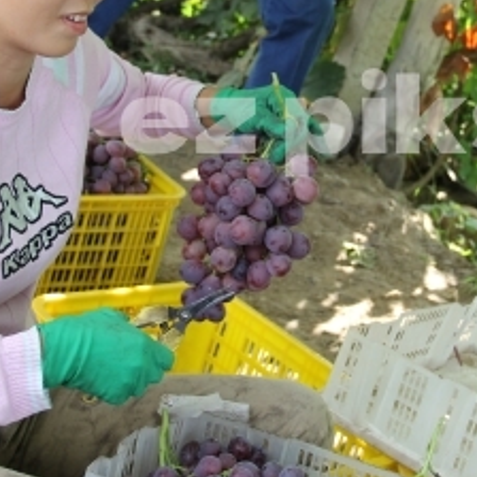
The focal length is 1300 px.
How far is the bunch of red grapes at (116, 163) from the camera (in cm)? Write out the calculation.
Endpoints: (84, 184), (148, 184)
Physical size ≈ 16.1 cm
Size in the image = 148 - 84 = 64 px
Depth = focal length × physical size / size in the image = 1300 × 16.1 / 64 = 327.0 cm
